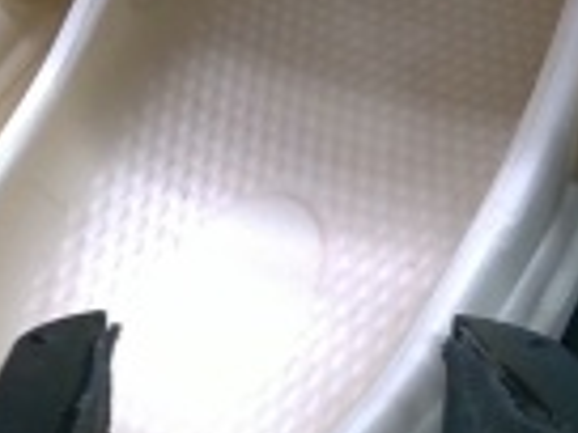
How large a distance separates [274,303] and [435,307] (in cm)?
5.2

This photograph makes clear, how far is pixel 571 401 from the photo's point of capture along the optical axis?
8.3cm

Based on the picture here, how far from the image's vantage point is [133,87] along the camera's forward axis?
18.3 cm

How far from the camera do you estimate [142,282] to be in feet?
0.546

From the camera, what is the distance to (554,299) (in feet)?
0.461

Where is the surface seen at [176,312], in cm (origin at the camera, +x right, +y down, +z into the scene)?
(-2.0, 1.7, 16.3)

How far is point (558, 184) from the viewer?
0.134 meters

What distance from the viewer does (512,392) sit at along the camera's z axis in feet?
0.288

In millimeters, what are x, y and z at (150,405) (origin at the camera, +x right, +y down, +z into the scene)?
(-23, 31, 148)

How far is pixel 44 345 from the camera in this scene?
0.096 metres

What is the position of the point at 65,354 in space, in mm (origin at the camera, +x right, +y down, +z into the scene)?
(-23, 14, 92)

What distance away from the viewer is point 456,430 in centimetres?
10.3

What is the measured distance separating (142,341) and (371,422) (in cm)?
6.4

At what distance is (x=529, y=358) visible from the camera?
93 millimetres

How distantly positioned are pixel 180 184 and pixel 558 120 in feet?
0.229
